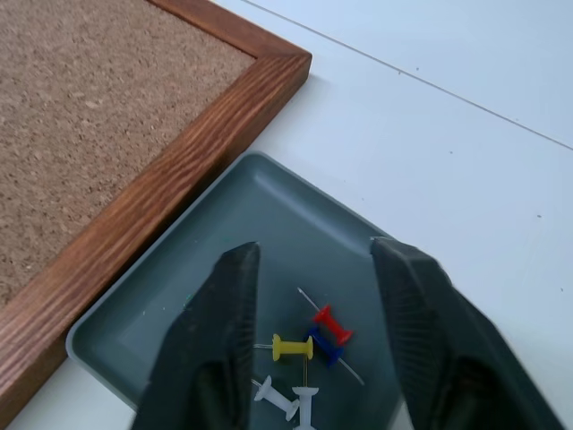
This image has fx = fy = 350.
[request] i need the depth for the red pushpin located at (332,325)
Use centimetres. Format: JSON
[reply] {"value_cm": 12.2}
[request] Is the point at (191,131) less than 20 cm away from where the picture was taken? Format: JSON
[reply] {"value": true}
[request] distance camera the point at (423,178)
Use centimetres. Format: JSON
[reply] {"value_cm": 16.6}
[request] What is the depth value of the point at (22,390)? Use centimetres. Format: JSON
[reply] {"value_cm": 9.6}
